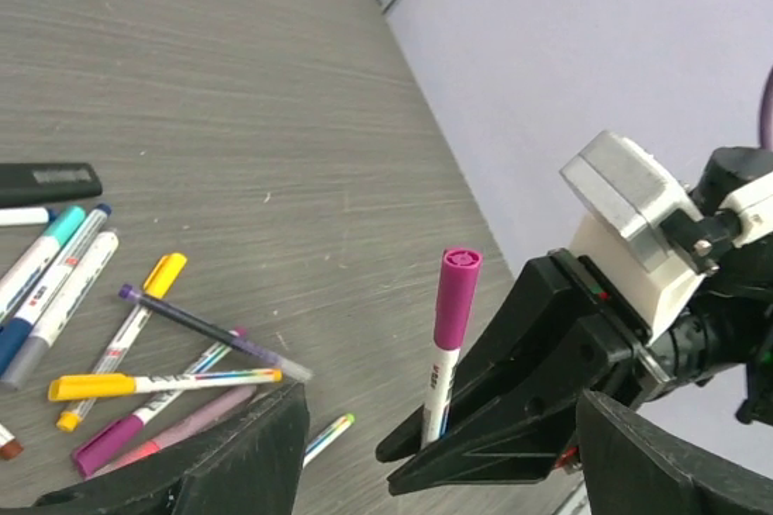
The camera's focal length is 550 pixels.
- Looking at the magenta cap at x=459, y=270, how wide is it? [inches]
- Somewhere near 0.5 inches.
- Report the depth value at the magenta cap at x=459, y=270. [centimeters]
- 16.9 centimeters, roughly.
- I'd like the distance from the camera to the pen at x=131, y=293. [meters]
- I'd say 0.346 meters.
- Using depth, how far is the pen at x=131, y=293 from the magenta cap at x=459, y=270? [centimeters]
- It comes to 27.1 centimeters.
